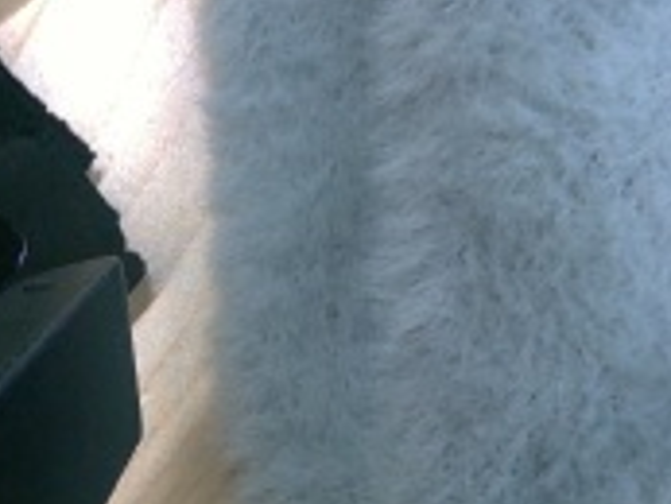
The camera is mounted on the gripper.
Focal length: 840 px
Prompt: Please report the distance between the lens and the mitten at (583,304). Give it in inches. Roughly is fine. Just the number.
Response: 4

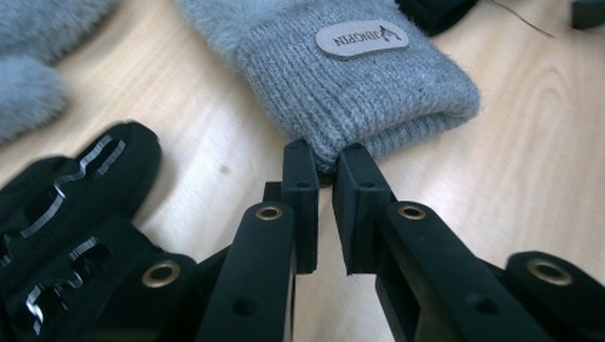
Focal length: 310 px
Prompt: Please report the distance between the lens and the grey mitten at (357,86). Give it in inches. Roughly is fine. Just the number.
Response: 4

